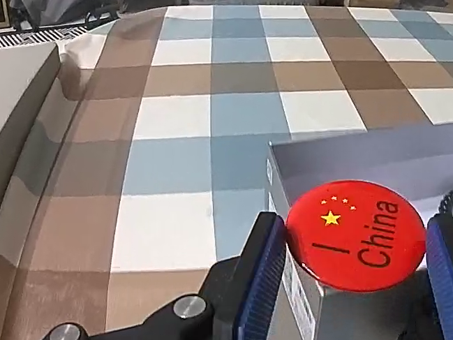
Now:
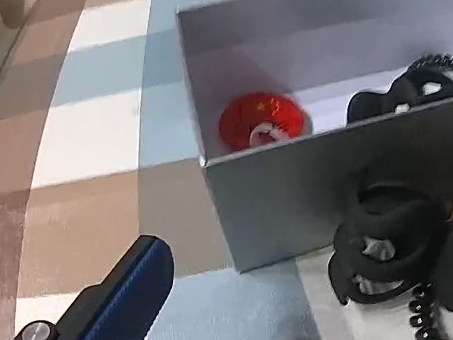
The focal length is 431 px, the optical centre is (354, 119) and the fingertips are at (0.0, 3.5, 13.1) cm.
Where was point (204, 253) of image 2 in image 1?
out of view
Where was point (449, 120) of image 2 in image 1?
out of view
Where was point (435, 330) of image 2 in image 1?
out of view
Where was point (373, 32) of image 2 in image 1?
[420, 166]
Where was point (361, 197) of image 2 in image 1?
[425, 316]
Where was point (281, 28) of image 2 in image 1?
[350, 163]
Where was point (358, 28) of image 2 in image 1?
[409, 164]
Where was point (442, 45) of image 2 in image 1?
out of view
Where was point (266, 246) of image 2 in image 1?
out of view
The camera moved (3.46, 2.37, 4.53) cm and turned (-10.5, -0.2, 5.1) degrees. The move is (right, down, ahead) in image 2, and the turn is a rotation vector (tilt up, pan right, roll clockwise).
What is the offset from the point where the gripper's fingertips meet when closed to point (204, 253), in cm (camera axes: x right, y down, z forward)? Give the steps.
In image 1: out of view, so can't triangulate
Estimated depth ≈ 16.2 cm
Right of the camera ≈ -6.1 cm
Down from the camera ≈ 5.4 cm
From the fingertips = (right, down, depth) - fingertips = (-6.1, 5.4, 16.2) - (0.0, 3.5, 13.1) = (-6.1, 1.9, 3.1) cm
Is that point where the fingertips would close? no
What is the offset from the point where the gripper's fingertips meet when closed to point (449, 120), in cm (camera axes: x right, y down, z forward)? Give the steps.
In image 1: out of view, so can't triangulate
Estimated depth ≈ 14.5 cm
Right of the camera = (x - centre x) · depth / focal length = (449 - 354) · 14.5 / 431 = 3.2 cm
Down from the camera = (y - centre y) · depth / focal length = (120 - 119) · 14.5 / 431 = 0.0 cm
From the fingertips = (right, down, depth) - fingertips = (3.2, 0.0, 14.5) - (0.0, 3.5, 13.1) = (3.2, -3.5, 1.4) cm
Is that point where the fingertips would close? no
